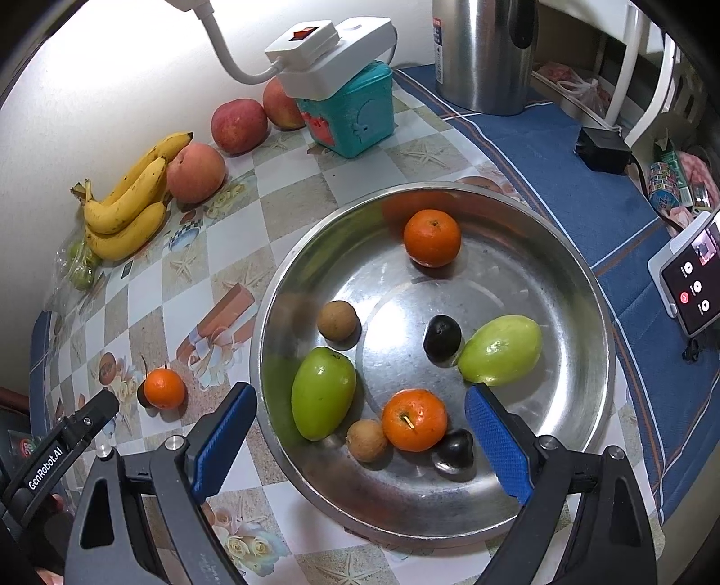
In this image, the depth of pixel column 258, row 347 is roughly 164 mm.
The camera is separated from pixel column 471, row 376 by 144 mm.
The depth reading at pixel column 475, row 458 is 147 mm.
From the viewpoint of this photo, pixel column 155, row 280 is 243 mm away.
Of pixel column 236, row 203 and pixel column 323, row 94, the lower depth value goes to pixel column 323, row 94.
